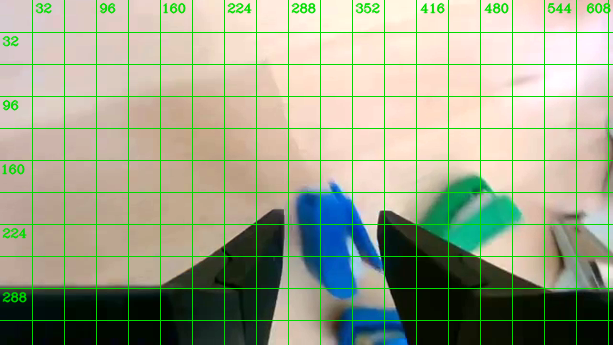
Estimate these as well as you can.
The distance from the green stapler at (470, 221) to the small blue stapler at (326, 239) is 61 millimeters.
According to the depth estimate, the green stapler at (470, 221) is 126 millimeters from the camera.
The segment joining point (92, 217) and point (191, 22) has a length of 67 millimeters.
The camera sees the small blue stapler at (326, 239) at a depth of 113 millimeters.
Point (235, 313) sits 57 millimeters from the camera.
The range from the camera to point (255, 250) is 75 millimeters.
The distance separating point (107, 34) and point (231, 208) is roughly 65 millimeters.
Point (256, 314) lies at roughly 71 millimeters from the camera.
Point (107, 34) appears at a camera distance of 90 millimeters.
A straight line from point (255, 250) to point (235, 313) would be 19 millimeters long.
